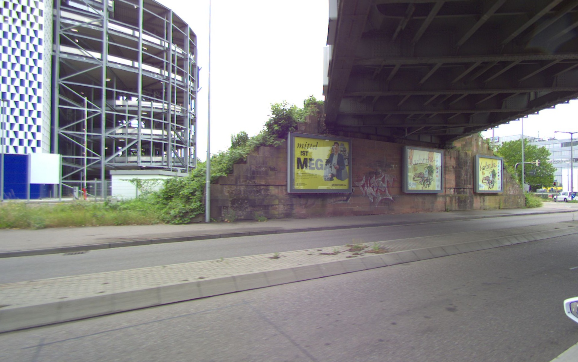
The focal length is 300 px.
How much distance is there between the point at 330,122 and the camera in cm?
1651

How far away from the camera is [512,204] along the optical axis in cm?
2621

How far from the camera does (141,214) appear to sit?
1161cm

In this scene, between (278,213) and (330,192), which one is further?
(330,192)

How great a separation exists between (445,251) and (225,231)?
6.48 metres

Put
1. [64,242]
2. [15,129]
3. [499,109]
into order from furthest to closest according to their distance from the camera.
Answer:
[15,129] > [499,109] > [64,242]

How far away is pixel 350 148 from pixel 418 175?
5.80 metres

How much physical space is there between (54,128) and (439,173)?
1692 inches

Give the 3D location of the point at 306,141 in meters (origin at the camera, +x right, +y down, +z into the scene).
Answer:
(0.77, -1.99, 14.71)

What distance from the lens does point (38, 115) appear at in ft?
105

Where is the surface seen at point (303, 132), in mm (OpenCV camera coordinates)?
(605, -2446, 14933)

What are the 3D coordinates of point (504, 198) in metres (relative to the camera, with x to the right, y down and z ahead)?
(18.33, 1.29, 25.48)

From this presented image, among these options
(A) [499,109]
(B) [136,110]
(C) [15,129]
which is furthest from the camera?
(B) [136,110]

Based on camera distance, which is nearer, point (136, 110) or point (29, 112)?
point (29, 112)

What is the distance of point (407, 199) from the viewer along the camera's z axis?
742 inches

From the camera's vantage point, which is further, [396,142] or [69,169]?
[69,169]

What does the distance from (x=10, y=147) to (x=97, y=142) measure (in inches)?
566

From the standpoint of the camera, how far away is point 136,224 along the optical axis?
1131 centimetres

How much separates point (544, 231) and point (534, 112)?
7.21m

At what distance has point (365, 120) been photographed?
1722cm

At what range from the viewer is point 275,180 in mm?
14050

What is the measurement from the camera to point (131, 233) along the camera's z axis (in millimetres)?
9609

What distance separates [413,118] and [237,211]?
11.0 metres
